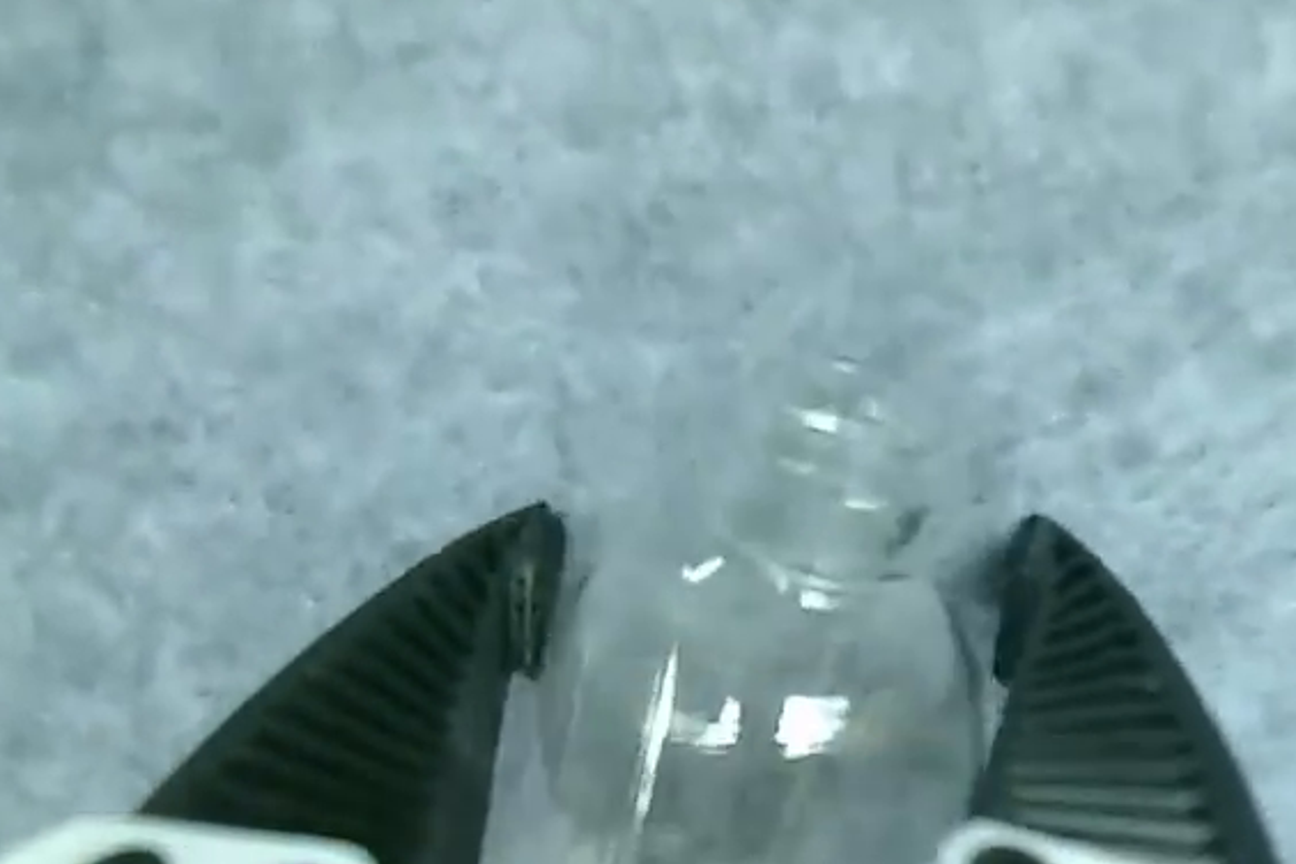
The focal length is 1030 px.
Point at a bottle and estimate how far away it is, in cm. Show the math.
Location: (695, 679)
Endpoints: (559, 622), (954, 622)
Size in pixels = 954 − 559 = 395 px
Physical size ≈ 4.3 cm
Distance = focal length × physical size ÷ size in pixels = 1030 × 4.3 ÷ 395 = 11.2 cm
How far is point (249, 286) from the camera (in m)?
0.105
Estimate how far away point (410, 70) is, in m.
0.096
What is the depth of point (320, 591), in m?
0.120
